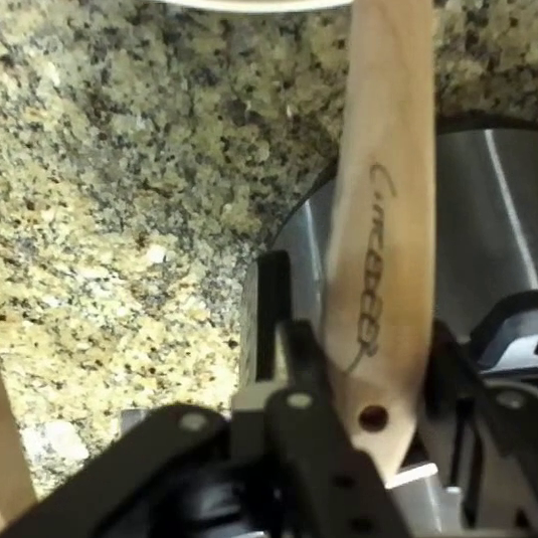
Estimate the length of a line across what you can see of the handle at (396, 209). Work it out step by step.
Actual span ~ 2.1 cm
Opposite edges: (333, 206), (434, 211)
Span in the image = sqrt((434 - 333)**2 + (211 - 206)**2) = 101 px
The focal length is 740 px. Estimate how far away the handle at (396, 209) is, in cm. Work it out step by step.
Distance from the camera = focal length * actual span / span in the image = 740 * 2.1 / 101 = 15.4 cm
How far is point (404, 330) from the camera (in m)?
0.150
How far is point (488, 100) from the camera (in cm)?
40.7
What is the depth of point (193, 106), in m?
0.418
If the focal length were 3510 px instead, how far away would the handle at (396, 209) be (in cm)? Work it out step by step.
Distance from the camera = focal length * actual span / span in the image = 3510 * 2.1 / 101 = 73.0 cm
